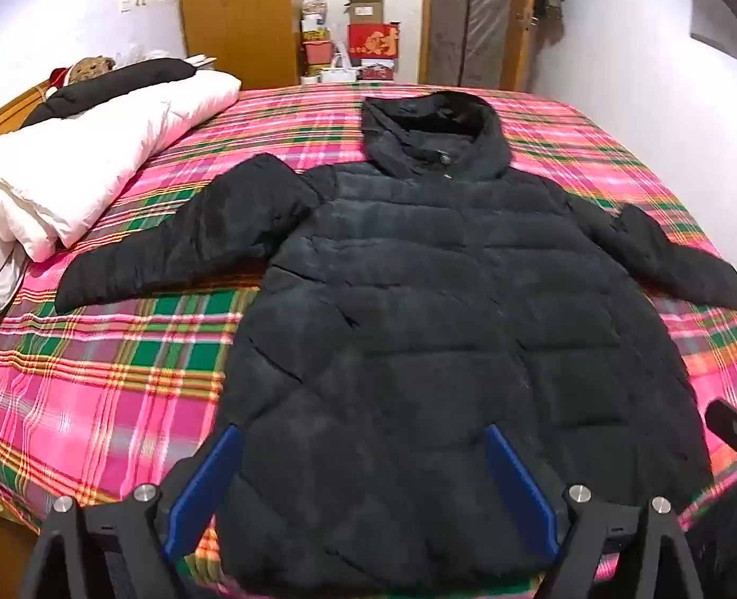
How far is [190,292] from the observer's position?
1.089 feet

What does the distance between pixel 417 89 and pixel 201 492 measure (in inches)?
48.83

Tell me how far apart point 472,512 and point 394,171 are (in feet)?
1.346

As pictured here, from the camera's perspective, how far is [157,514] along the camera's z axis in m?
0.052

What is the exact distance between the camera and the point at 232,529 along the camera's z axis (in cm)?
15.1

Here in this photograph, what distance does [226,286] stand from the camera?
336 millimetres

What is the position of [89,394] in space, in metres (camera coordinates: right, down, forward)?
(-0.291, 0.090, 0.235)

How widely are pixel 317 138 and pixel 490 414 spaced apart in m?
0.616

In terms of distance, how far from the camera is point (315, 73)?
6.667ft

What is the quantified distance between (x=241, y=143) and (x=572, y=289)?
2.257ft

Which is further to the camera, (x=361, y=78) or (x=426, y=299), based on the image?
(x=361, y=78)

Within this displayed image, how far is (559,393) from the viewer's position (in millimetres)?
214

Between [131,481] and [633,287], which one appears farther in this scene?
[633,287]

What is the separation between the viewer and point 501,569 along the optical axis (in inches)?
5.25

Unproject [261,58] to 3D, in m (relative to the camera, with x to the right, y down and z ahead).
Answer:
(-0.724, -1.728, 1.756)

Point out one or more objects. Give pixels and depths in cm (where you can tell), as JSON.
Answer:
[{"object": "pink-green plaid sheet", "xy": [98, 371], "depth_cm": 25.5}, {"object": "rolled white duvet", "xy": [88, 164]}, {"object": "black hooded puffer jacket", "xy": [418, 314], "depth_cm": 26.9}]

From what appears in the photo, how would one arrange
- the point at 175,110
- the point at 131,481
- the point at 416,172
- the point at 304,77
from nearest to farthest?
the point at 131,481 → the point at 416,172 → the point at 175,110 → the point at 304,77

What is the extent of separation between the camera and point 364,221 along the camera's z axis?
0.353m
